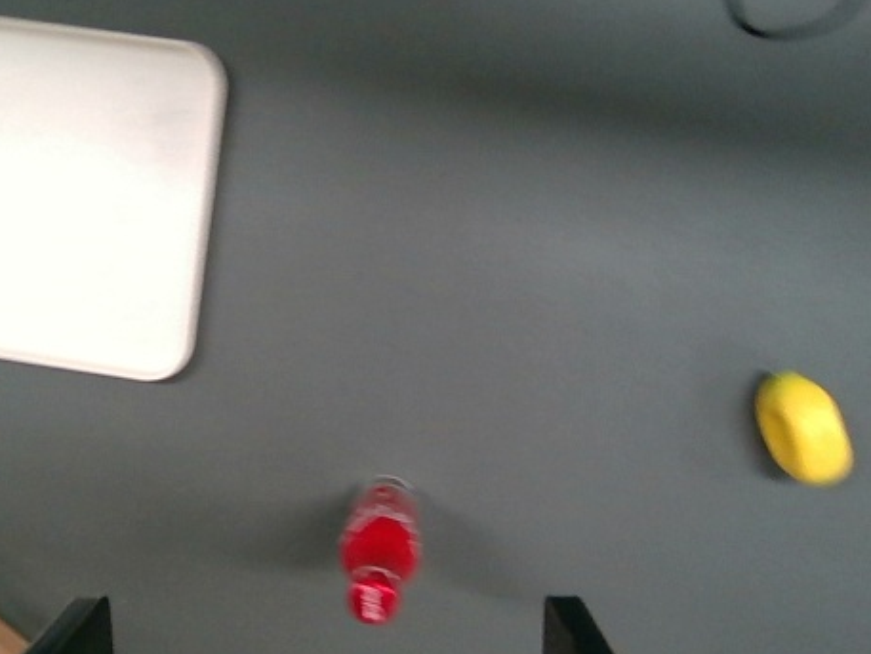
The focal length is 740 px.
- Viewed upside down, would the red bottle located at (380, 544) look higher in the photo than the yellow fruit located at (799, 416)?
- yes
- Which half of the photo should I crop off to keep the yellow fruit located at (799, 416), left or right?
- left
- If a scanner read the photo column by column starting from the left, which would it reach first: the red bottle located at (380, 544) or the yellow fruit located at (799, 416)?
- the red bottle
